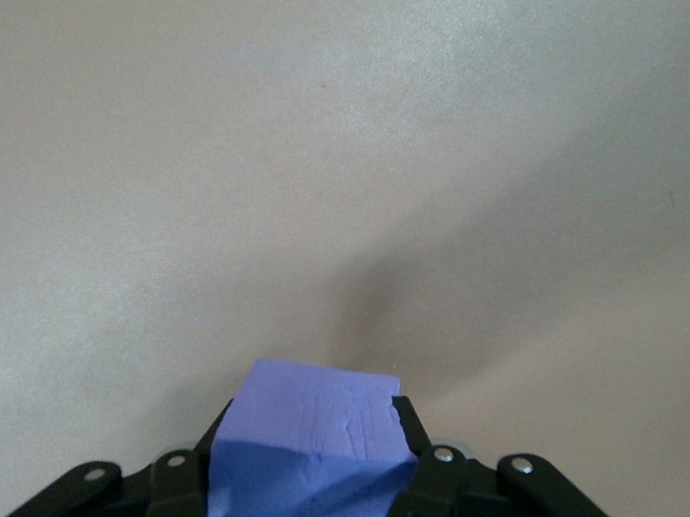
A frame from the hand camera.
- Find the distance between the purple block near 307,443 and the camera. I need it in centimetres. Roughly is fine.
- About 12 cm from the camera.
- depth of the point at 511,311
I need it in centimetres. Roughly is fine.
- Roughly 23 cm.
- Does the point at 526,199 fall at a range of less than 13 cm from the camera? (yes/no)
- No.
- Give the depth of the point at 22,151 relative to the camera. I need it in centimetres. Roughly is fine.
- Roughly 21 cm.
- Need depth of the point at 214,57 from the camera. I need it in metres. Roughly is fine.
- It's 0.21 m away.
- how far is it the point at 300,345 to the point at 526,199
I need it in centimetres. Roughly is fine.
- Around 15 cm.
